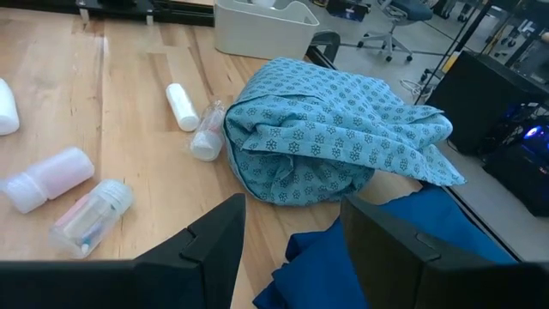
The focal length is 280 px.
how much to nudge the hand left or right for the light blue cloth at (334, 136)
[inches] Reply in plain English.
The left/right gap between the gripper fingers and the light blue cloth at (334, 136) measures 1.6 inches to the right.
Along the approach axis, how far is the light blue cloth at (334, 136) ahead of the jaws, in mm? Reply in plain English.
The fingertips would come level with the light blue cloth at (334, 136) after a forward move of 135 millimeters.
